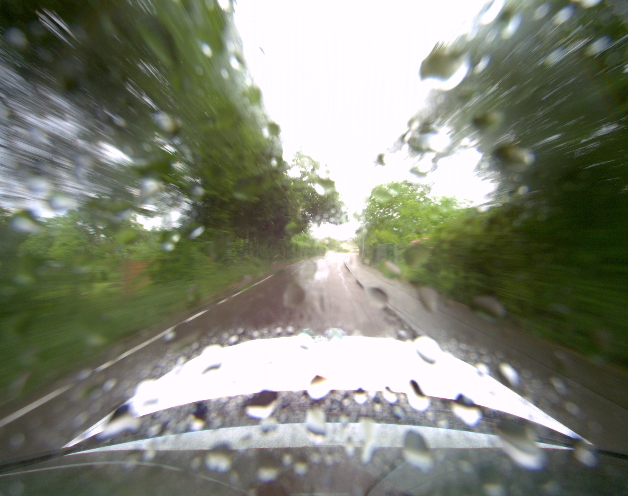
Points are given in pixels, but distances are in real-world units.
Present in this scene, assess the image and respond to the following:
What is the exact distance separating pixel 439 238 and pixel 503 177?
3.42 metres

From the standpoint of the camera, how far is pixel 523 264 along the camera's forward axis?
398 centimetres

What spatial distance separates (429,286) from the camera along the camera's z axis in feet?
22.9

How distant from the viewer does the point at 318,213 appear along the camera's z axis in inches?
727

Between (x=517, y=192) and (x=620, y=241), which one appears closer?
(x=620, y=241)

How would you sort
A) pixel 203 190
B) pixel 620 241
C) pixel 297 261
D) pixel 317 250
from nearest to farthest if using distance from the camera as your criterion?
pixel 620 241 → pixel 203 190 → pixel 297 261 → pixel 317 250

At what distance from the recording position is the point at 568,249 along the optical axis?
122 inches

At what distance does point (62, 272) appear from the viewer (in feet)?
11.5

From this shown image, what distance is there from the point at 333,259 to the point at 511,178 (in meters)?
22.8

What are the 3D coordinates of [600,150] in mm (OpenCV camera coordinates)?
(2903, -974, 2421)

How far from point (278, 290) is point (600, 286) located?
24.3 feet

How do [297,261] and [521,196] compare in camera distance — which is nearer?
[521,196]

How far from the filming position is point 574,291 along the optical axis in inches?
116

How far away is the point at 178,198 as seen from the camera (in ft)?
23.7

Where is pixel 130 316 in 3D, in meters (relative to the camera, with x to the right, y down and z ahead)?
(-3.10, 1.13, 3.87)

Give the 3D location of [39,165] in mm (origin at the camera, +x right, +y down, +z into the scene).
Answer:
(-3684, -1055, 3104)

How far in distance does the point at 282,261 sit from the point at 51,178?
16485mm

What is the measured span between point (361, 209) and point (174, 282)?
2387 cm

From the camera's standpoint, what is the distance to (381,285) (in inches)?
319

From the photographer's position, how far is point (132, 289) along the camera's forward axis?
5256mm

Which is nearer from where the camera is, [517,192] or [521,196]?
[517,192]

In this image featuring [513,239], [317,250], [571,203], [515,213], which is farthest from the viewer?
[317,250]

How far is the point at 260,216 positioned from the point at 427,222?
52.4ft
